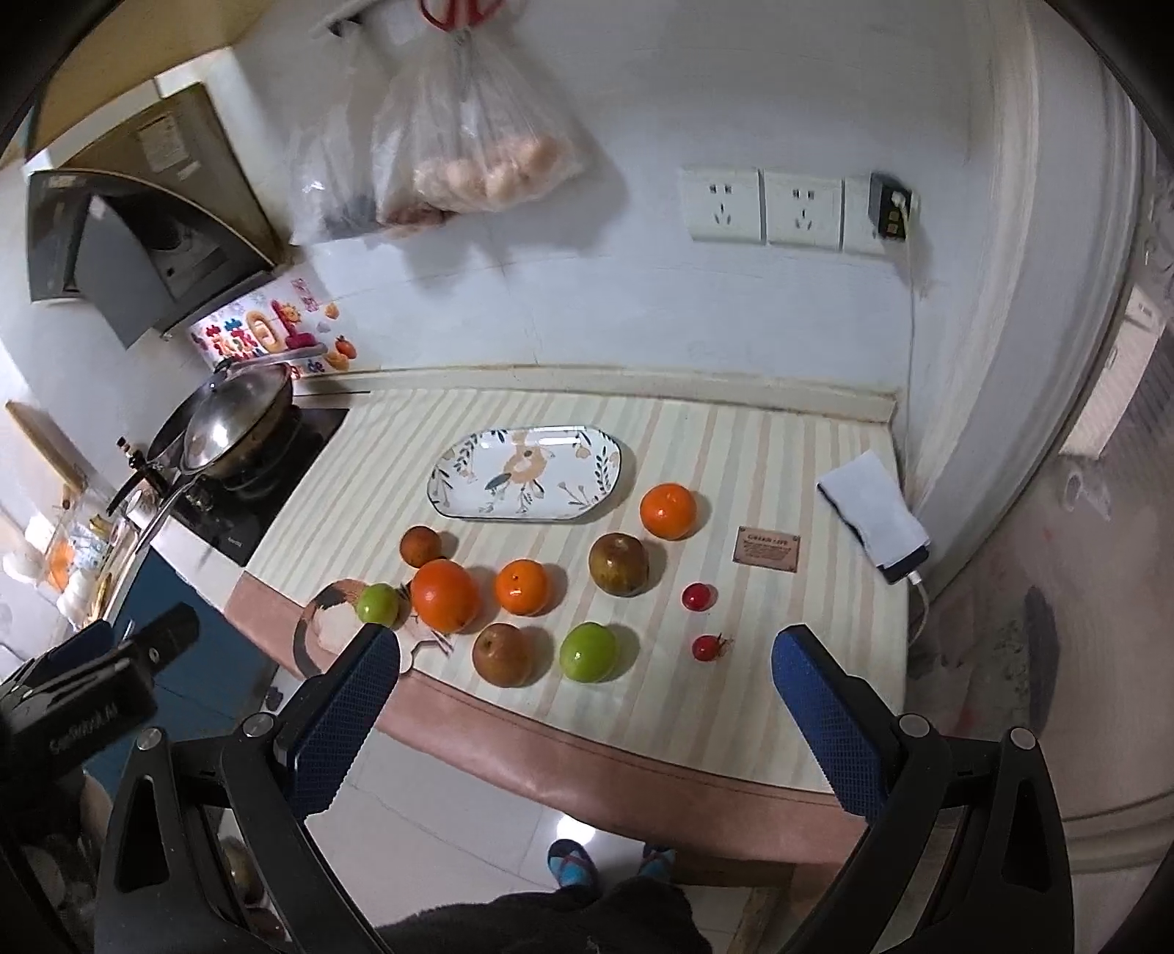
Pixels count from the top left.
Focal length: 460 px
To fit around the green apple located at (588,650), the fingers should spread 5.8 cm.
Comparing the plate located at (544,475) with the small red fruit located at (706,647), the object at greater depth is the plate.
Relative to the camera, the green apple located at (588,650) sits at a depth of 42.0 cm.
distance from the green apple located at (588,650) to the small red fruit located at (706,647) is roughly 11.8 cm
